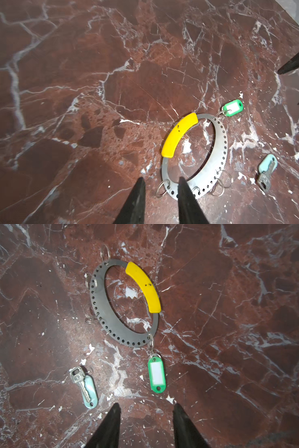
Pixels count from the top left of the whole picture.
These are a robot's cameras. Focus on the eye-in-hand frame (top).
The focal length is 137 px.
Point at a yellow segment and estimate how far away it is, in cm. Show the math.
Location: (178, 135)
Edges: (162, 156), (194, 113)
Span in the image = sqrt((194 - 162)^2 + (156 - 113)^2) = 54 px
True span ≈ 8.1 cm
Distance = focal length * true span / span in the image = 137 * 8.1 / 54 = 20.6 cm
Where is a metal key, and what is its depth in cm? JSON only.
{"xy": [268, 172], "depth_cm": 23.0}
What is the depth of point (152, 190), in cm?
17.4
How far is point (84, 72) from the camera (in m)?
0.193
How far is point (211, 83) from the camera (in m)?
0.257
